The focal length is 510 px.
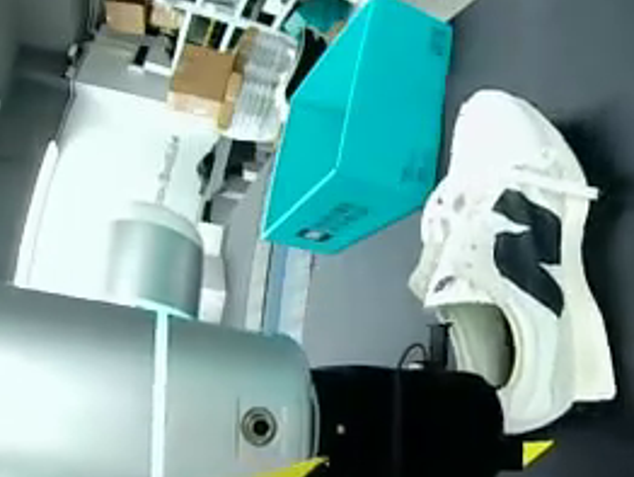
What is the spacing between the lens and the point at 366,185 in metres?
0.63

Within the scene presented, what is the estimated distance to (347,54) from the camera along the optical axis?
0.84 metres

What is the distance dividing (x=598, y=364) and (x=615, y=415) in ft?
0.15

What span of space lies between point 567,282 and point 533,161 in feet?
0.33

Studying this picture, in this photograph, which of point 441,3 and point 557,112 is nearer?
point 557,112

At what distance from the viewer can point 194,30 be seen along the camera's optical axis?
4504 millimetres

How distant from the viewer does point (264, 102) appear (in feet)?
9.83

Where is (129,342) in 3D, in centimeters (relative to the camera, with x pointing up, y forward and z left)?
(-4.3, 22.2, 9.0)

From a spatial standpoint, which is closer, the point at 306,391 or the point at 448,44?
the point at 306,391

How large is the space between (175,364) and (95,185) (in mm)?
4743

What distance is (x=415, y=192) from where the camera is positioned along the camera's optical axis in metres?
0.64

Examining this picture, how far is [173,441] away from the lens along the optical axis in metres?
0.21

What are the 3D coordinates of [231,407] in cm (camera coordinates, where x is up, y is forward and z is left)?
(-7.1, 21.5, 4.1)

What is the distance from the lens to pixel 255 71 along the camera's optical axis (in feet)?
9.87

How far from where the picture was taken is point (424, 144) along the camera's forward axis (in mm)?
656

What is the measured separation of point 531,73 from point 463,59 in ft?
0.57

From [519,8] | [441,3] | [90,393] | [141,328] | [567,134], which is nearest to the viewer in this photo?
[90,393]

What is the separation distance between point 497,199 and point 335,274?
584mm

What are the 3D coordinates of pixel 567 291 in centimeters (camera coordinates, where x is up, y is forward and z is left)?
(-3.8, 33.7, -18.1)

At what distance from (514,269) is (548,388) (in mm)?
87

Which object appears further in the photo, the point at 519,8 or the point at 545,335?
the point at 519,8

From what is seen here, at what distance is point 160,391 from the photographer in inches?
8.37

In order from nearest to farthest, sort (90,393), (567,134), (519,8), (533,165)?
1. (90,393)
2. (533,165)
3. (567,134)
4. (519,8)
